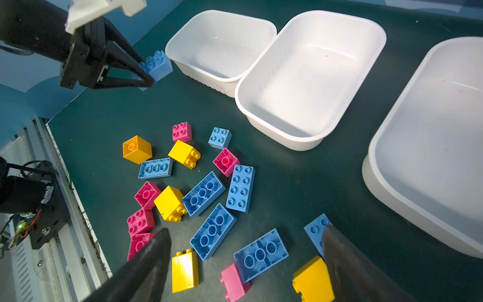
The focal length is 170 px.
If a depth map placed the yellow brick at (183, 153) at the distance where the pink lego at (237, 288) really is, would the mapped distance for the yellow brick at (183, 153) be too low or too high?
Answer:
too low
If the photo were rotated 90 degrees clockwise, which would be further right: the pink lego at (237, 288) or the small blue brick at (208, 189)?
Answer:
the small blue brick
